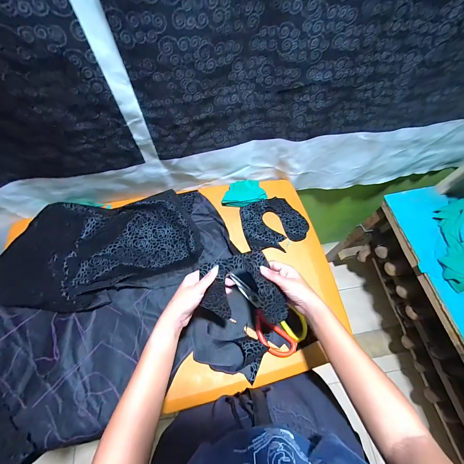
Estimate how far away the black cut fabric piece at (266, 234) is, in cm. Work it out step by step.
Opposite edges: (241, 223), (308, 223)
Physical size: about 17.7 cm
Size in the image = 308 - 241 = 67 px
Focal length: about 240 px
Depth = focal length * physical size / size in the image = 240 * 17.7 / 67 = 63.4 cm
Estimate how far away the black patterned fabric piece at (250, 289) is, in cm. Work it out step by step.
Opposite edges: (200, 304), (288, 304)
Physical size: about 16.1 cm
Size in the image = 288 - 200 = 88 px
Depth = focal length * physical size / size in the image = 240 * 16.1 / 88 = 43.9 cm
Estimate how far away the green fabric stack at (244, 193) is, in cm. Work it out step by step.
Opposite edges: (221, 204), (264, 190)
Physical size: about 12.3 cm
Size in the image = sqrt((264 - 221)^2 + (204 - 190)^2) = 45 px
Depth = focal length * physical size / size in the image = 240 * 12.3 / 45 = 65.6 cm
